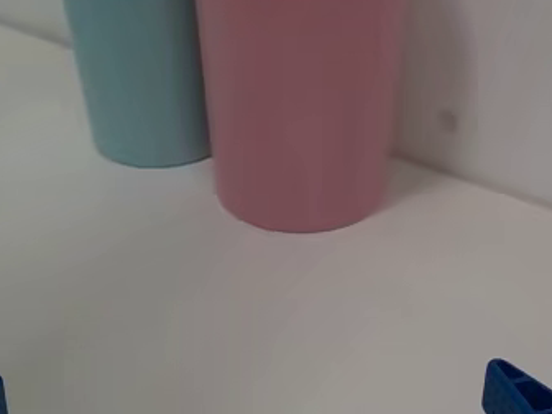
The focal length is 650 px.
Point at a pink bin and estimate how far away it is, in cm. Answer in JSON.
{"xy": [301, 28], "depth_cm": 41.5}
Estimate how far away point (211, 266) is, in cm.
48.4
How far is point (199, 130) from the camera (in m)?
0.593
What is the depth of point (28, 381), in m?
0.399
